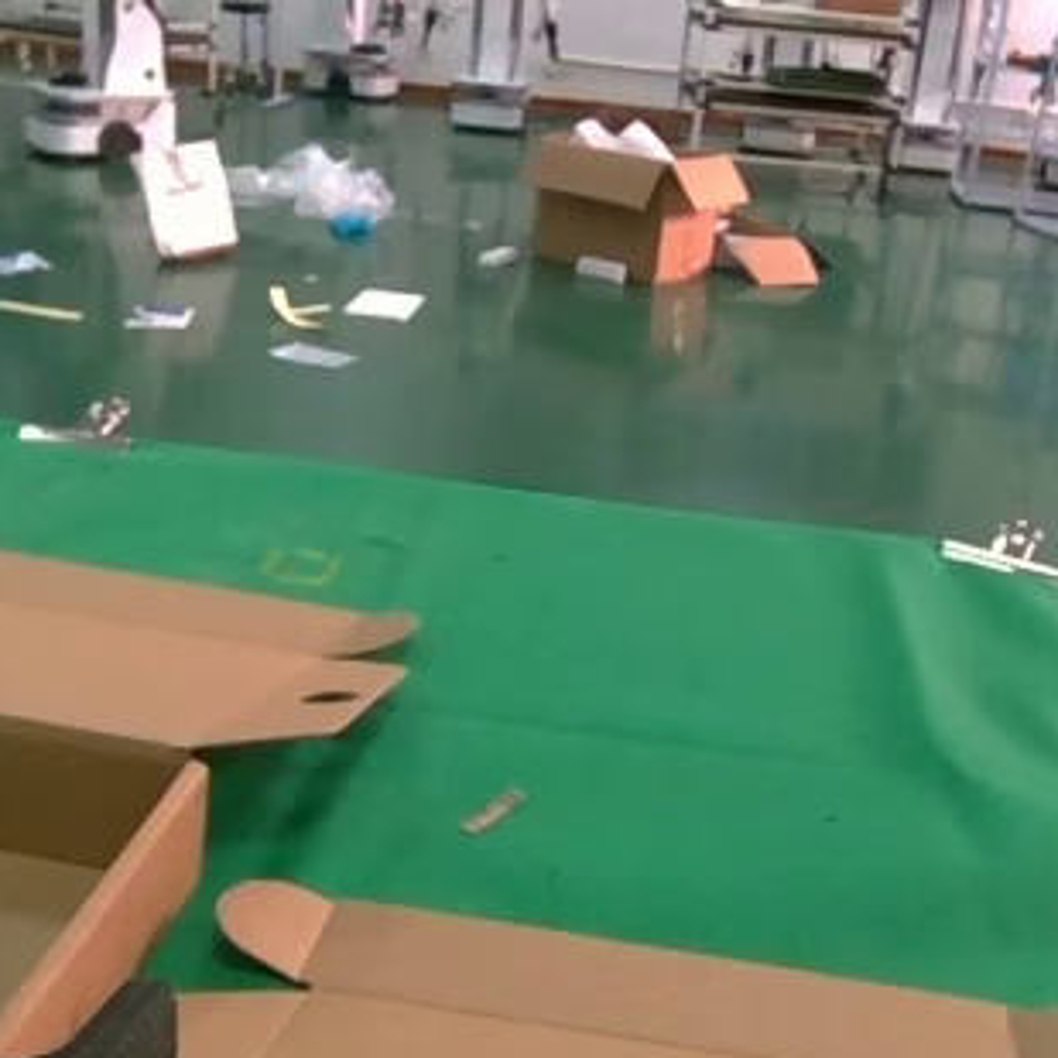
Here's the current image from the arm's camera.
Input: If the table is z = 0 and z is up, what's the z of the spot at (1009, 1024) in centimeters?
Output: 0
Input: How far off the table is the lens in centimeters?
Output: 34
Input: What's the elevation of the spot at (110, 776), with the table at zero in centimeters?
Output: 4
